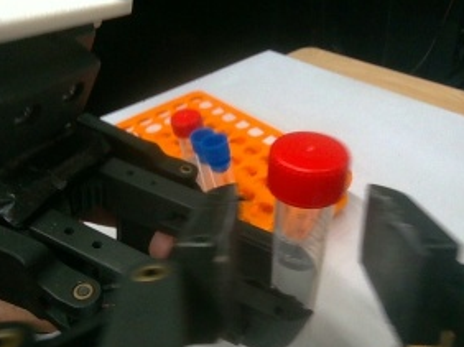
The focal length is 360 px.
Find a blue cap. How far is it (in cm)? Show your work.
Location: (214, 143)
Endpoints: (212, 134), (223, 170)
Apparent size = √((223 − 212)² + (170 − 134)²) = 38 px
True size ≈ 2.2 cm
Depth = focal length × true size ÷ apparent size = 360 × 2.2 ÷ 38 = 20.8 cm
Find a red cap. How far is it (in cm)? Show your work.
Location: (308, 157)
Endpoints: (268, 167), (348, 173)
Apparent size = √((348 − 268)² + (173 − 167)²) = 80 px
True size ≈ 1.6 cm
Depth = focal length × true size ÷ apparent size = 360 × 1.6 ÷ 80 = 7.2 cm
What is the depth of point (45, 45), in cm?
8.8
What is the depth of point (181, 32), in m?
1.18
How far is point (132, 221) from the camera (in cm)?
13.9
